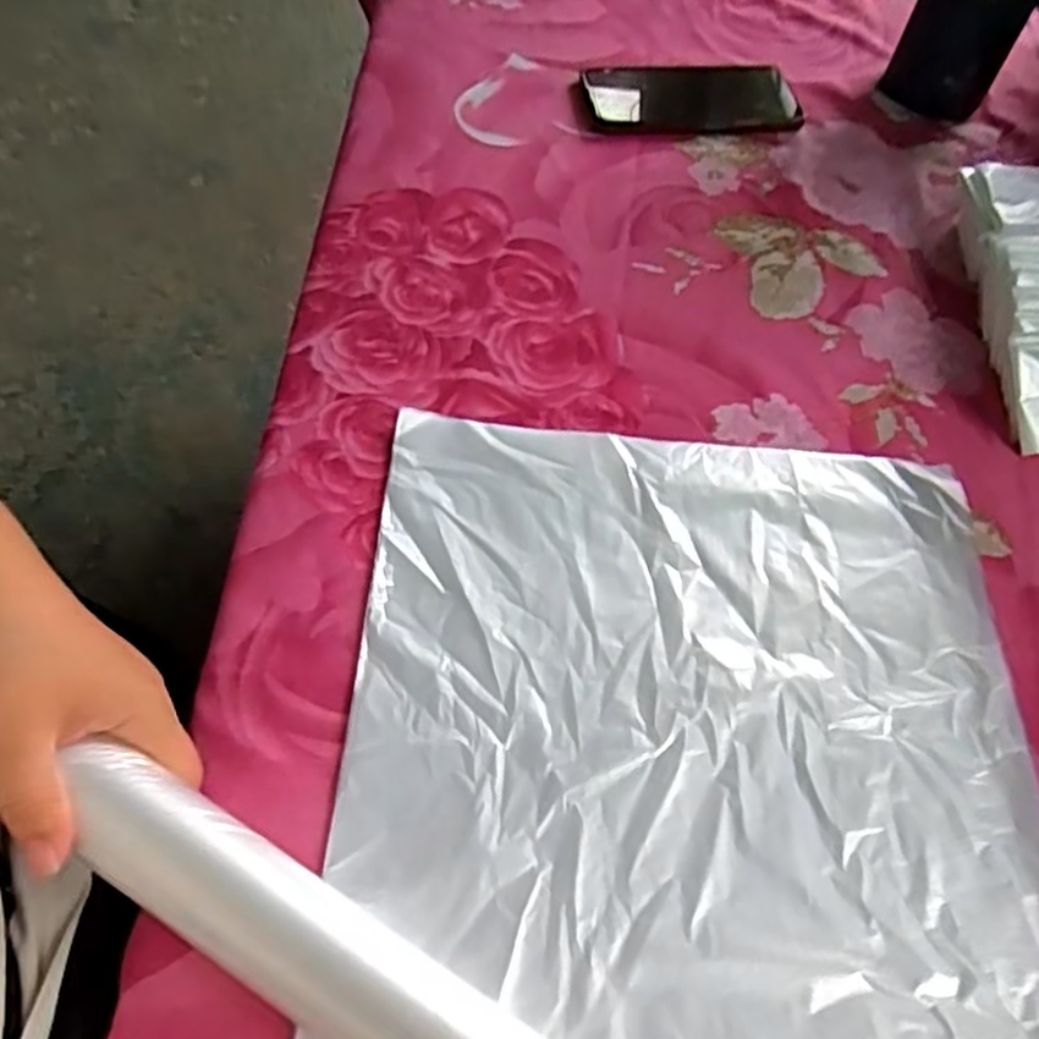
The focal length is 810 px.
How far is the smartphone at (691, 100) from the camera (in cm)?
62.2
